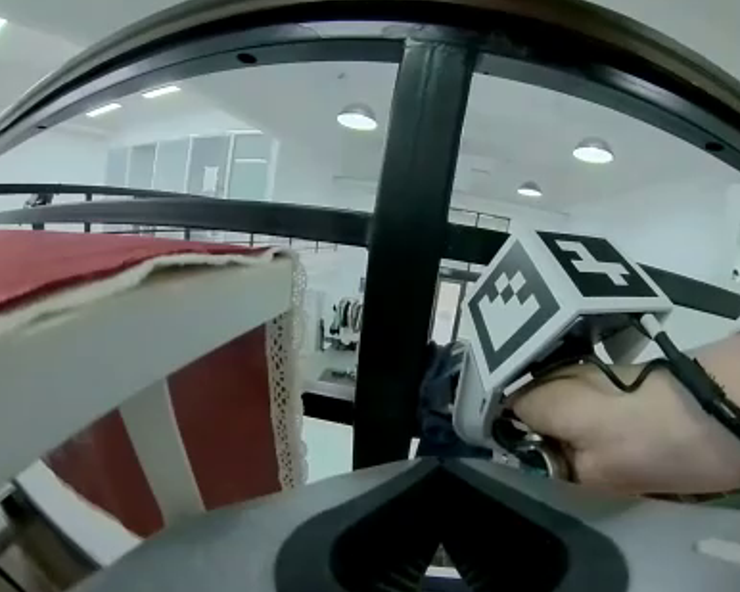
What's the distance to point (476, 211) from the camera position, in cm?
739.8 cm
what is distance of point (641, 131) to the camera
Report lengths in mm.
2782 mm
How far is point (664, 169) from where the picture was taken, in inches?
101.3 in
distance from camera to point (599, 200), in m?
4.562 m
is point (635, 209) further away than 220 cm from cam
yep
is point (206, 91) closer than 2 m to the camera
nope
